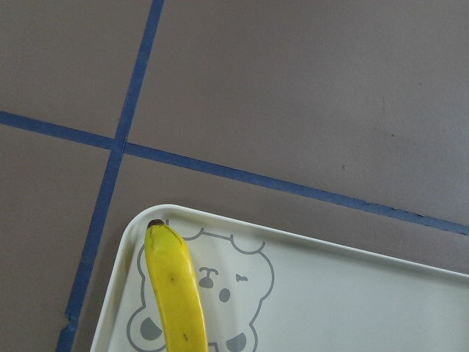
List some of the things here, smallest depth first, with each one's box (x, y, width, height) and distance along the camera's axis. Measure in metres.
- yellow banana: [144, 220, 64, 132], 0.232 m
- white tray: [92, 205, 377, 147], 0.286 m

